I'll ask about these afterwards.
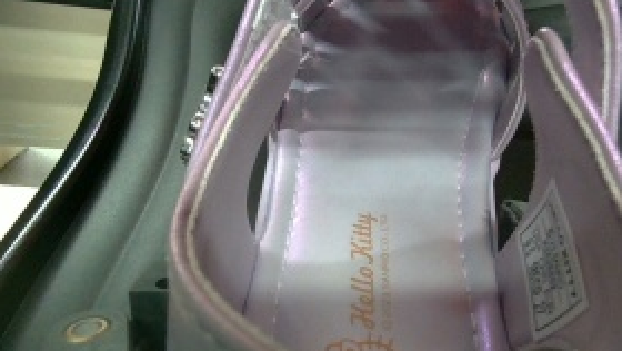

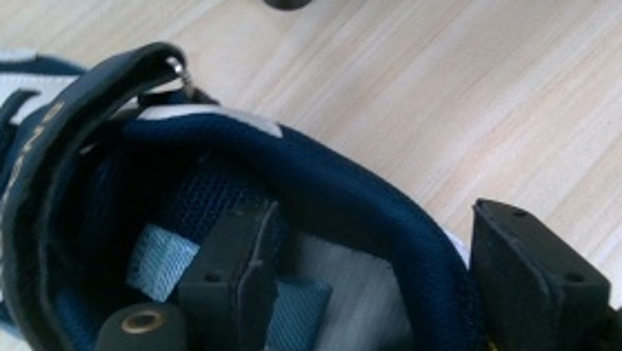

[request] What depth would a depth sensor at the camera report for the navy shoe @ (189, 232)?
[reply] 5.2 in.
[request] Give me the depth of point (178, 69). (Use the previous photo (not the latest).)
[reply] 7.6 in.
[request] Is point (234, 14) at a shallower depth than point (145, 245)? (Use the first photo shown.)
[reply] Nope.
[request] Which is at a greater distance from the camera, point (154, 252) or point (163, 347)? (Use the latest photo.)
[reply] Point (154, 252).
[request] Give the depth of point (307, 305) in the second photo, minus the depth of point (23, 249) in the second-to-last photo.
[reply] 1.0 in.
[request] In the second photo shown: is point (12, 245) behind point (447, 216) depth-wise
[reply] Nope.
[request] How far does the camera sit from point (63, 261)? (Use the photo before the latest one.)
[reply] 5.4 in.
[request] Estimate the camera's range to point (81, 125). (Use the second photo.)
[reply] 4.0 in.
